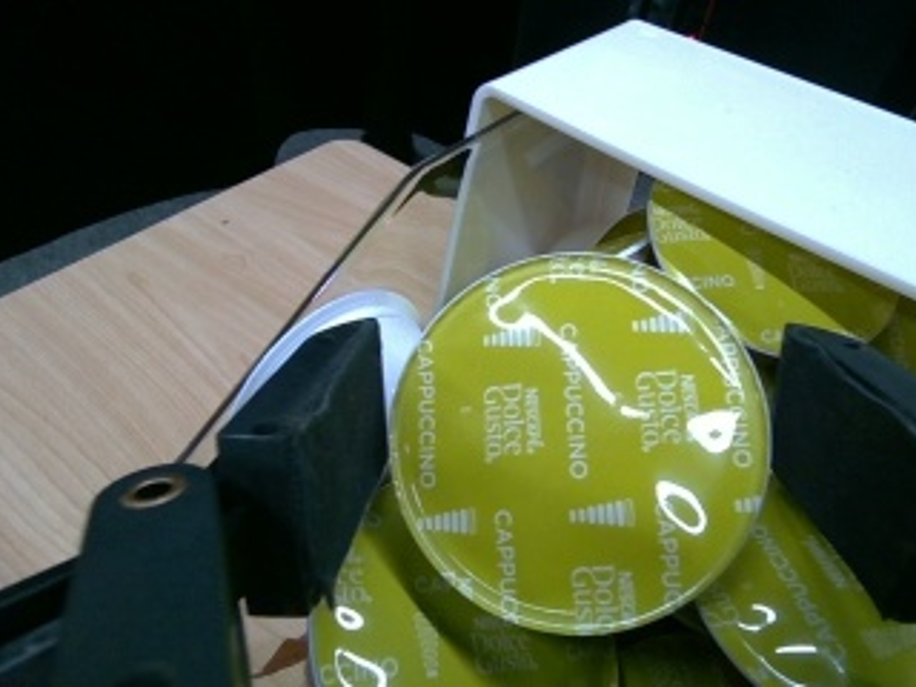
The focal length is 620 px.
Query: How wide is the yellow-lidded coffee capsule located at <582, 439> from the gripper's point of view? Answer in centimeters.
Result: approximately 4.6 cm
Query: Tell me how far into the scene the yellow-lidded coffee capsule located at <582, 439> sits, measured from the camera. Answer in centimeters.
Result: approximately 7.6 cm
